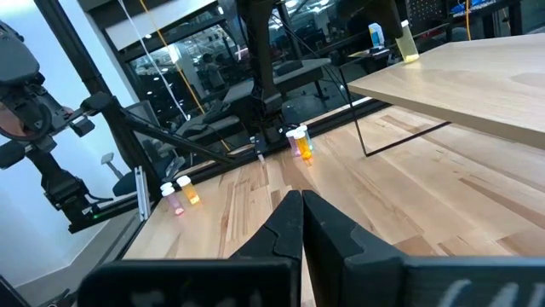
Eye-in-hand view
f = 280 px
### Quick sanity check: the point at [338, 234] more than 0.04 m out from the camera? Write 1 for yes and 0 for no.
1

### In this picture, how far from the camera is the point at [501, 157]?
0.388 m

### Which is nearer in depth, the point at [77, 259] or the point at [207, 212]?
The point at [207, 212]

